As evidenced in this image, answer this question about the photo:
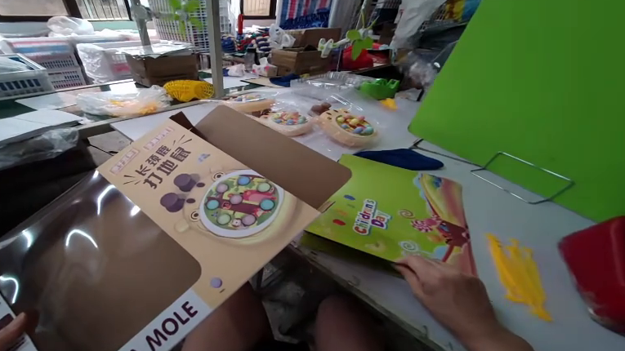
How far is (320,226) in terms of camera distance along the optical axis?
49.8cm

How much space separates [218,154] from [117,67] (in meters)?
2.189

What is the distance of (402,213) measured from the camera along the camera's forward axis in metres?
0.599

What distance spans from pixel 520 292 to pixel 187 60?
1.509m

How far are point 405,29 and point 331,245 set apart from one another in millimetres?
2391

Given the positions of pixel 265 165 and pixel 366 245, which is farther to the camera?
pixel 366 245

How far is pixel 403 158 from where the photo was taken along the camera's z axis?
2.449 ft

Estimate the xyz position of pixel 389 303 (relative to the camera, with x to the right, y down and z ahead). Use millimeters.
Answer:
(99, 239, 420)

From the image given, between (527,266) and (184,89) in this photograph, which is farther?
(184,89)

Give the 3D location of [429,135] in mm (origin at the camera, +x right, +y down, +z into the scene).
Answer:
(336, -165, 889)

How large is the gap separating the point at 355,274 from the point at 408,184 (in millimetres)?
336

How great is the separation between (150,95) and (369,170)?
84.5 cm

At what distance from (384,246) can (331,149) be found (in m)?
0.362

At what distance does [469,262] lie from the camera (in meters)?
0.524

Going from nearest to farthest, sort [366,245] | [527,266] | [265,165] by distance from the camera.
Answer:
[265,165]
[366,245]
[527,266]

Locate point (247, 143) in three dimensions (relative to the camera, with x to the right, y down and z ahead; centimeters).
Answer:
(-10.0, -6.5, 38.0)

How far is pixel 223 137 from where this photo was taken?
385 millimetres

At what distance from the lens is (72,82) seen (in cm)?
255.7

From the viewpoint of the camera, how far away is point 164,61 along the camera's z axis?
1079mm

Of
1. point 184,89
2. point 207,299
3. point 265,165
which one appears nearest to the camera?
point 207,299

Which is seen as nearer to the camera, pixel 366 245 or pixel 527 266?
pixel 366 245

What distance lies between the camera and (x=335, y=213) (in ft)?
1.806

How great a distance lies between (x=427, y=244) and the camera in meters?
0.538
